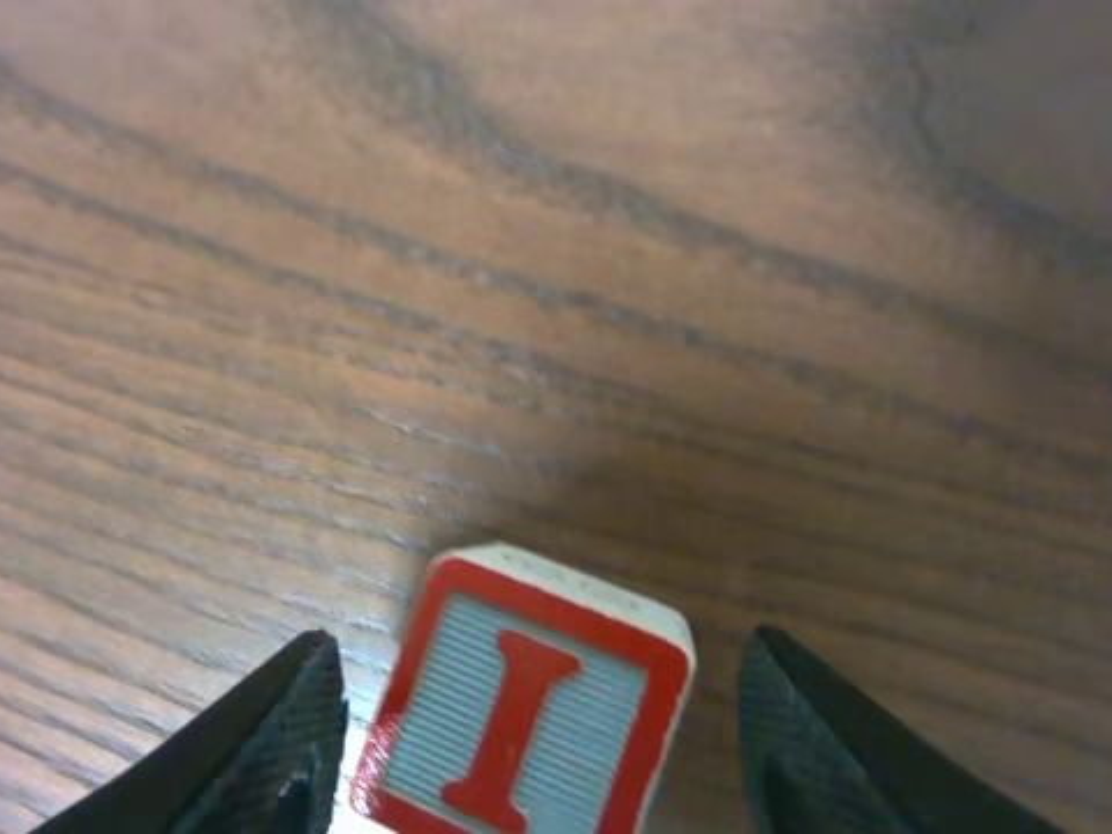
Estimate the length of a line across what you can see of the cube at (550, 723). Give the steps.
Real size ≈ 2.9 cm
Edges: (395, 667), (661, 763)
Size in pixels = sqrt((661 - 395)^2 + (763 - 667)^2) = 283 px
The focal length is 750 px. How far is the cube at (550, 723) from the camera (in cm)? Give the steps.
Distance from the camera = focal length * real size / size in pixels = 750 * 2.9 / 283 = 7.7 cm
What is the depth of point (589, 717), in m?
0.075
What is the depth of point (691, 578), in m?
0.106
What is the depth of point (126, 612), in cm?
12.0
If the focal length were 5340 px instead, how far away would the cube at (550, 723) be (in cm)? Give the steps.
Distance from the camera = focal length * real size / size in pixels = 5340 * 2.9 / 283 = 54.7 cm
